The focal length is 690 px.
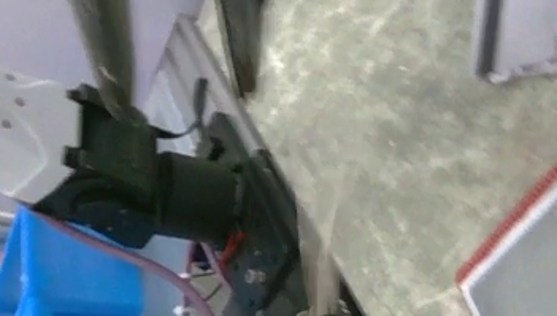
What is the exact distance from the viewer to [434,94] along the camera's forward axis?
37.2 cm

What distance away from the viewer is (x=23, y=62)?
2.456 ft

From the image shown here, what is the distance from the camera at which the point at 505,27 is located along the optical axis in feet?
1.079

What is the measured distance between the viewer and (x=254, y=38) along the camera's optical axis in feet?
0.477

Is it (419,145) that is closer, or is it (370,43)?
(419,145)

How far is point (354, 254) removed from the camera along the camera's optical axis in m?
0.403

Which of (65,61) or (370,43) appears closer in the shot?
(370,43)

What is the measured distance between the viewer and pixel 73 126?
445 mm

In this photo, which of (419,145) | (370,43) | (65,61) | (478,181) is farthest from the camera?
(65,61)

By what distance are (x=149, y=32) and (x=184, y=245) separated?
0.870 feet

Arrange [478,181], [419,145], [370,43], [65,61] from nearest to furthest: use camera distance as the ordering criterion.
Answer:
[478,181] < [419,145] < [370,43] < [65,61]

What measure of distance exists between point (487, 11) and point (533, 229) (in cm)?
12.0

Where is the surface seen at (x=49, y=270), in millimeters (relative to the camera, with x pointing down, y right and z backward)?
(105, -208, -648)

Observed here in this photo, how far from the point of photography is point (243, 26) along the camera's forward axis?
0.472 feet

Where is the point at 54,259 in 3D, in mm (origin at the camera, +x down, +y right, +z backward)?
(96, -207, -661)

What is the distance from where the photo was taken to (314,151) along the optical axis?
472 millimetres

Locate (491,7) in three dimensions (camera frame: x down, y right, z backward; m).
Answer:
(-0.074, 0.106, -0.341)

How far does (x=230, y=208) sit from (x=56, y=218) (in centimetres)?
12.1

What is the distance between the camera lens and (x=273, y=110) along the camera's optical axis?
53.7 centimetres

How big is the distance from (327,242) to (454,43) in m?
0.144

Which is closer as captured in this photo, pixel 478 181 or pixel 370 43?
pixel 478 181

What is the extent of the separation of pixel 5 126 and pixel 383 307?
0.238m

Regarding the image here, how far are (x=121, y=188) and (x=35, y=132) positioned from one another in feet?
0.202
